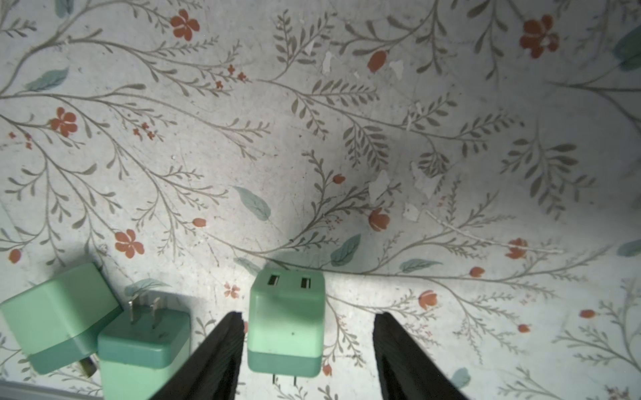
**Sliding the mint green rounded-cube plug located at (285, 335) away from the mint-green rounded-cube plug located at (143, 347)? Push it left or right, as the camera sees it?**
Right.

**If the photo is rotated 180 degrees, on which side of the mint-green rounded-cube plug located at (143, 347) does the mint green rounded-cube plug located at (285, 335) appear, left or right?**
Left.

